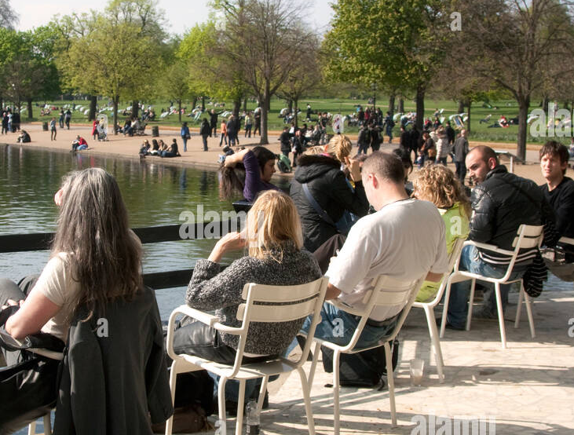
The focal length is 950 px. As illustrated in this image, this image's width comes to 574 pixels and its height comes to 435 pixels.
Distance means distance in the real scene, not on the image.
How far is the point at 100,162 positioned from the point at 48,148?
12.6 metres

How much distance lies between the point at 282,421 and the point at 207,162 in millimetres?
39030

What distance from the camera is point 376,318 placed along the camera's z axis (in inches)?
214

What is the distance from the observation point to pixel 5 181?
38.0 metres

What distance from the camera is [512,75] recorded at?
38.6 meters

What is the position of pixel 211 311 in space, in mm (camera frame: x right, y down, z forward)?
(-388, 484, 4897)

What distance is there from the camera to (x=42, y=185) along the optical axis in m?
36.6

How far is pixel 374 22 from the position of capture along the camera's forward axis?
54.3 meters

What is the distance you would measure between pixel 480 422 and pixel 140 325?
2.58 m

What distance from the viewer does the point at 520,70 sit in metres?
38.2

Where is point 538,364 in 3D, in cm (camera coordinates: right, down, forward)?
(183, 108, 708)

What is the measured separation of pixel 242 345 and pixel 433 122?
5587 centimetres

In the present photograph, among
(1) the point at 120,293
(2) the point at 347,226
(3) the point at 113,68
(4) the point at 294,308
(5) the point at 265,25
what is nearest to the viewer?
(1) the point at 120,293

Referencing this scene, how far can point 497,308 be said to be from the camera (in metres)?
8.18

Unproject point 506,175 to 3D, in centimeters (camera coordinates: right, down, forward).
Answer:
(180, -34, 806)

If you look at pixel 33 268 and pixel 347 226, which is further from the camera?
pixel 33 268

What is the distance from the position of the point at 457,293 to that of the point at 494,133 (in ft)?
175

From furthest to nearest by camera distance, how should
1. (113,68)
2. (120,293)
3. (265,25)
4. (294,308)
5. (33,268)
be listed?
(113,68) → (265,25) → (33,268) → (294,308) → (120,293)

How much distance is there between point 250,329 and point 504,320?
4294mm

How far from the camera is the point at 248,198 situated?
7.16 metres

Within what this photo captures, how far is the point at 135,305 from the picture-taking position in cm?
390

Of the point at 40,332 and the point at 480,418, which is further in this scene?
the point at 480,418

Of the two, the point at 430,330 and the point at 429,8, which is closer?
the point at 430,330
